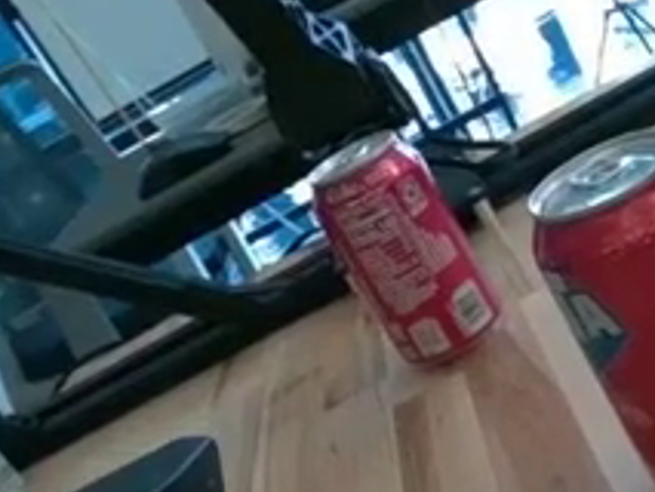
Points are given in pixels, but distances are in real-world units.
Q: Could you work out the distance between the spot at x=287, y=435 and the spot at x=638, y=179? A rough figure will do. Answer in a sentence.
A: The distance of the spot at x=287, y=435 from the spot at x=638, y=179 is about 13 in.
Q: Which is nearer to the camera, would you say: the spot at x=315, y=333 or the spot at x=441, y=19? Answer in a sentence.
A: The nearer to the camera, of the spot at x=315, y=333 and the spot at x=441, y=19, is the spot at x=315, y=333.
Q: the spot at x=376, y=189 vs the spot at x=189, y=392, which is further away
Answer in a sentence.
A: Of the spot at x=376, y=189 and the spot at x=189, y=392, the more distant from the viewpoint is the spot at x=189, y=392.
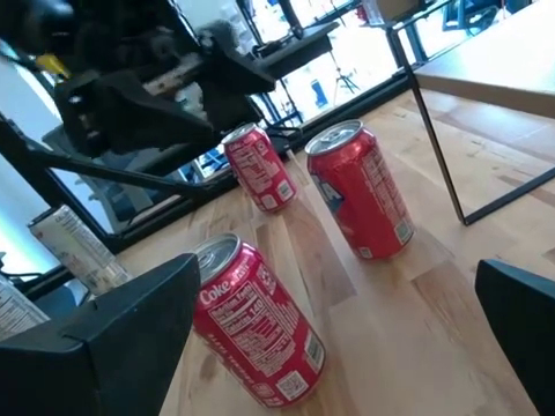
Q: Could you work out the distance between the spot at x=369, y=318 and the spot at x=172, y=212? A rough figure will do. Answer in a sentence.
A: The distance of the spot at x=369, y=318 from the spot at x=172, y=212 is about 23 in.
Q: Which is nearer to the camera, would you say: the spot at x=523, y=99 or the spot at x=530, y=128? Answer in a sentence.
A: The nearer to the camera, of the spot at x=523, y=99 and the spot at x=530, y=128, is the spot at x=523, y=99.
Q: the spot at x=457, y=24 vs the spot at x=172, y=212, which is further away
Answer in a sentence.
A: Of the spot at x=457, y=24 and the spot at x=172, y=212, the more distant from the viewpoint is the spot at x=457, y=24.
